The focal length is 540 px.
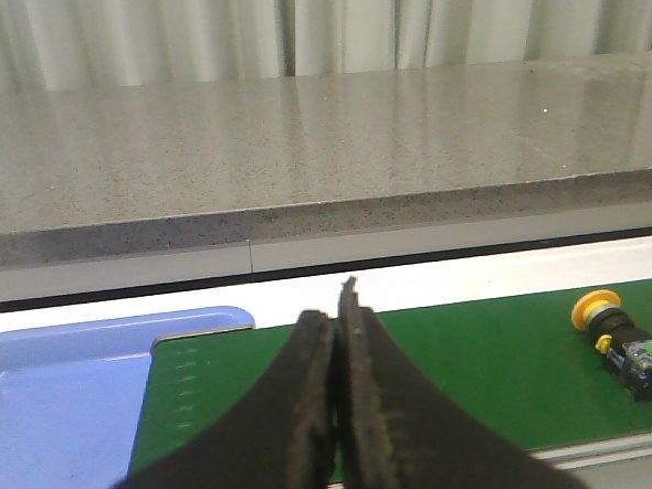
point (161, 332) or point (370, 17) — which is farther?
point (370, 17)

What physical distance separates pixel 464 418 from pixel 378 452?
0.013 metres

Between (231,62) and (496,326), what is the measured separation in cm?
91.7

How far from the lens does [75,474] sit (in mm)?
414

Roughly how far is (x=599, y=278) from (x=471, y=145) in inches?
9.27

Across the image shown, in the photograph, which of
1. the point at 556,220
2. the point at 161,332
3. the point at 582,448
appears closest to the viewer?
the point at 582,448

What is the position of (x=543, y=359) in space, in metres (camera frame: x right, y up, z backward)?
(0.158, -0.083, -0.398)

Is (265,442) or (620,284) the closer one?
(265,442)

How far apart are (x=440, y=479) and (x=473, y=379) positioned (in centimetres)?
34.3

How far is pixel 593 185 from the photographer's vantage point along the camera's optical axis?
61.6 centimetres

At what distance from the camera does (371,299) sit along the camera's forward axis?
587 mm

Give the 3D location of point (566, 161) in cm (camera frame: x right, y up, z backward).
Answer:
(28.6, 9.9, -63.9)

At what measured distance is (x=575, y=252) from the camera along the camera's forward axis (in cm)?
64.2

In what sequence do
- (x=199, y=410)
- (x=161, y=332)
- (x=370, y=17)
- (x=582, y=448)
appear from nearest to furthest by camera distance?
(x=582, y=448), (x=199, y=410), (x=161, y=332), (x=370, y=17)

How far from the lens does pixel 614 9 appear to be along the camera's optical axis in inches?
46.64

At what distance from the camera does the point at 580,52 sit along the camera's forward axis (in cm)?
122.7

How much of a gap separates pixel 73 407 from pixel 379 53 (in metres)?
0.935

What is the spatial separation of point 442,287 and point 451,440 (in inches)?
21.30

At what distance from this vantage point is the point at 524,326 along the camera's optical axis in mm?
430

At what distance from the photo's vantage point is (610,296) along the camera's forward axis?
0.406 metres

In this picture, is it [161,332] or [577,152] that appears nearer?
[161,332]

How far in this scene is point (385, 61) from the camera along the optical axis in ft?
3.812

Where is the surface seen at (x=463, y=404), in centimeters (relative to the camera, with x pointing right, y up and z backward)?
(9.2, -10.7, -36.8)
